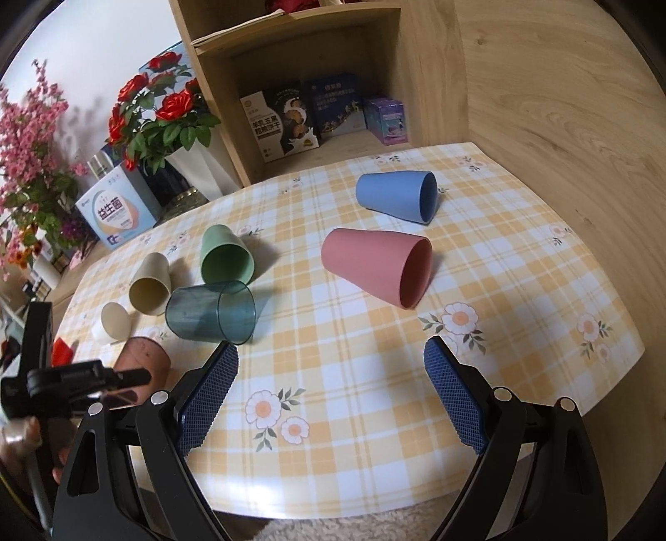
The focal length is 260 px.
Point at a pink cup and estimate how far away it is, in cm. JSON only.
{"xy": [389, 265], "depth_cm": 22.1}
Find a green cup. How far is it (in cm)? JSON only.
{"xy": [227, 260], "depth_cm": 36.1}
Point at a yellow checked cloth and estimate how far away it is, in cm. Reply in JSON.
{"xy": [331, 421], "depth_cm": 20.0}
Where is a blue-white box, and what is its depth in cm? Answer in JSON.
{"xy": [119, 207], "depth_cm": 58.8}
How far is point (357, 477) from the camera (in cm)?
16.1
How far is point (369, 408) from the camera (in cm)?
20.1
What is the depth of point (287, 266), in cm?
34.4
